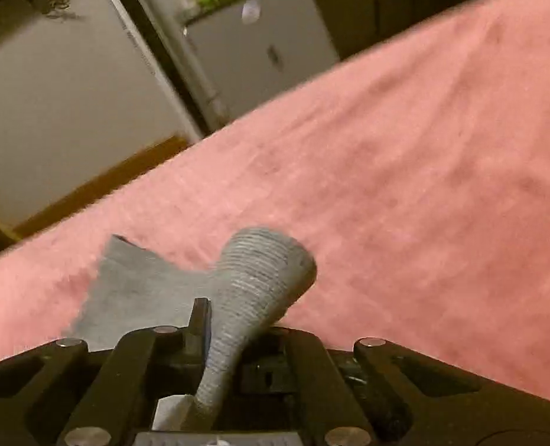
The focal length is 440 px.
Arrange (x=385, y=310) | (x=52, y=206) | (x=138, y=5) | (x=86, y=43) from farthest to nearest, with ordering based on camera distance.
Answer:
(x=52, y=206) → (x=86, y=43) → (x=138, y=5) → (x=385, y=310)

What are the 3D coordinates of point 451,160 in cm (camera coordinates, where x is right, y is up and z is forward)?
(12.7, 4.3, 29.7)

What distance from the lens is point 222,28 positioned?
1.195 meters

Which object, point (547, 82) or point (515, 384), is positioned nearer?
point (515, 384)

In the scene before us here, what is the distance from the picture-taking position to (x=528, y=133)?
282 millimetres

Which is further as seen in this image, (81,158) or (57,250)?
(81,158)

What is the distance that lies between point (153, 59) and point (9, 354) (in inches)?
48.13

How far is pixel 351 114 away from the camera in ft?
1.263

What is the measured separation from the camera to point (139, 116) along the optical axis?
1.698 meters

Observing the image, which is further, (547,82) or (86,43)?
(86,43)

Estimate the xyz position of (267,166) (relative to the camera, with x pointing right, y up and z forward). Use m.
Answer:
(-0.006, 0.048, 0.377)

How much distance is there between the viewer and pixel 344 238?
28.0 centimetres

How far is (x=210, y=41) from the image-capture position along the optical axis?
1.203 m

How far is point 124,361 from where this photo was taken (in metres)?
0.080

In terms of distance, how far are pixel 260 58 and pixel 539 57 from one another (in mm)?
1017

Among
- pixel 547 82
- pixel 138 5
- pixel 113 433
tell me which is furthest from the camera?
pixel 138 5

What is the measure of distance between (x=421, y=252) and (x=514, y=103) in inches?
6.81

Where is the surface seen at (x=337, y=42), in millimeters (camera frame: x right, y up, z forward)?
(208, 567, 1319)

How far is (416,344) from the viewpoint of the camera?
205 mm

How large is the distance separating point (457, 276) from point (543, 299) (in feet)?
0.166

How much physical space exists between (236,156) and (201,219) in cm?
8.8

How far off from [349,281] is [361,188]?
0.270 feet

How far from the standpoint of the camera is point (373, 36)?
1.346 meters
